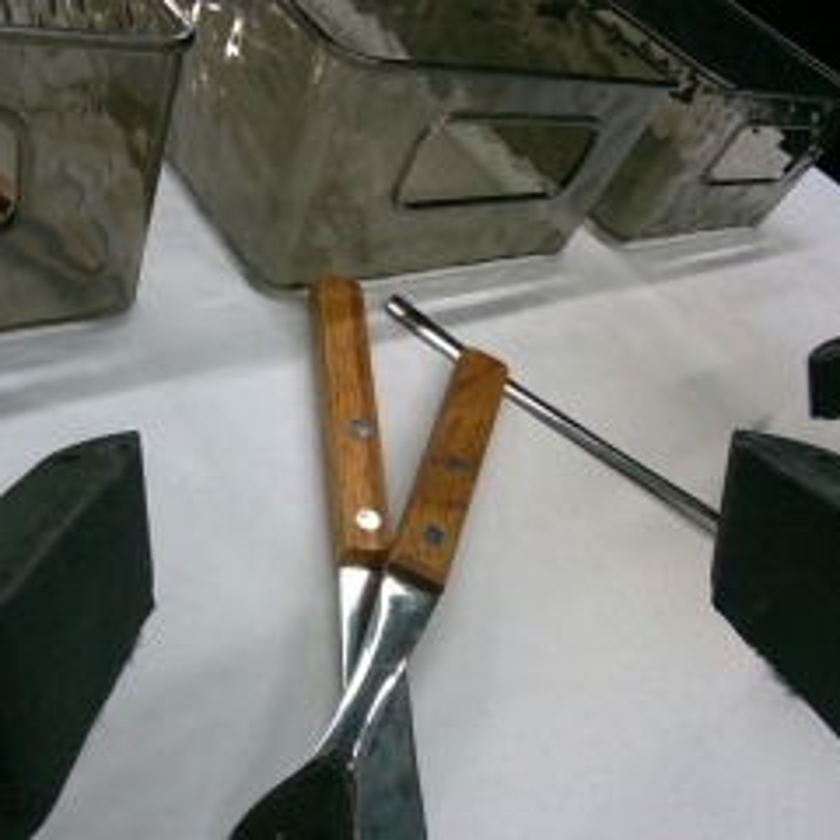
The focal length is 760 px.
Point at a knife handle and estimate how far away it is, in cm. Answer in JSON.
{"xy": [421, 551], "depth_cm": 16.1}
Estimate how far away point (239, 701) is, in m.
0.14
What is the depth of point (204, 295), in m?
0.22
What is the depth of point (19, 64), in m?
0.14
